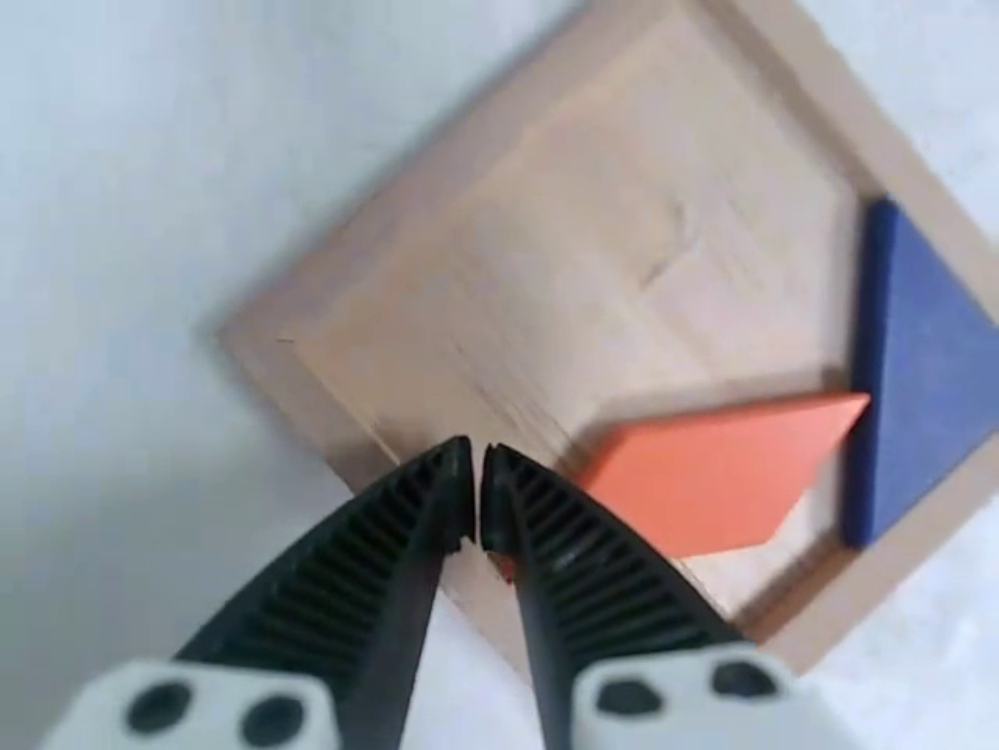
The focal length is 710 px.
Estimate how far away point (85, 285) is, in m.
0.138
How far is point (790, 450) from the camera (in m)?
0.143
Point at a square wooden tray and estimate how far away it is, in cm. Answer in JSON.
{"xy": [469, 267], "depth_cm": 14.2}
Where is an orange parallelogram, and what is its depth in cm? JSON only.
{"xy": [709, 469], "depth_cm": 14.2}
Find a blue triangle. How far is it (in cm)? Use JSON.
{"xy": [921, 391], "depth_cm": 14.1}
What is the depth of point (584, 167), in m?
0.145
